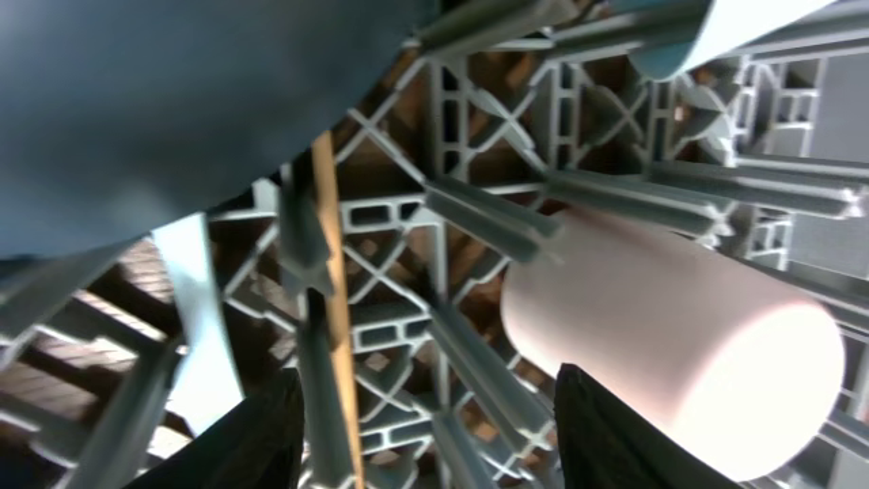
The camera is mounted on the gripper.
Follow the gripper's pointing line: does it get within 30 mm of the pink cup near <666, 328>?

No.

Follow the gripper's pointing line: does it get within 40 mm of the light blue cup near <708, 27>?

No.

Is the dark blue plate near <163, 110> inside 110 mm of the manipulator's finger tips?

Yes.

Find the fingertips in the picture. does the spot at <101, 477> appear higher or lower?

Lower.

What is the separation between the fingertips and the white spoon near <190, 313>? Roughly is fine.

88 mm.

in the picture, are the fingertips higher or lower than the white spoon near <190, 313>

Lower.

